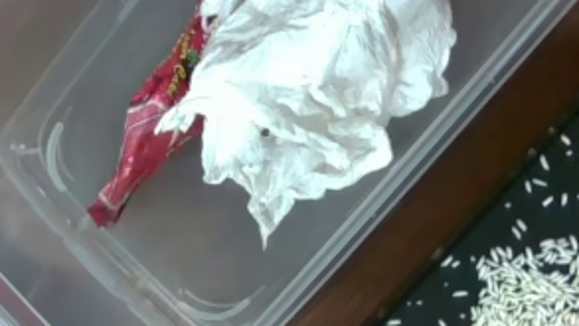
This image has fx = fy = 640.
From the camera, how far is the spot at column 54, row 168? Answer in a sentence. Relative to the camera, the spot at column 54, row 168 sits at a depth of 35.0 cm.
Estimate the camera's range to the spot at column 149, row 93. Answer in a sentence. Relative to the camera, the spot at column 149, row 93 sits at a depth of 32.7 cm.
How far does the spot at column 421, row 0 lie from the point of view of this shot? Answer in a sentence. The distance between the lens and the spot at column 421, row 0 is 29.2 cm.
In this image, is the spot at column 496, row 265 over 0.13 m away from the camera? Yes
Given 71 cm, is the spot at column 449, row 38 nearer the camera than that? Yes
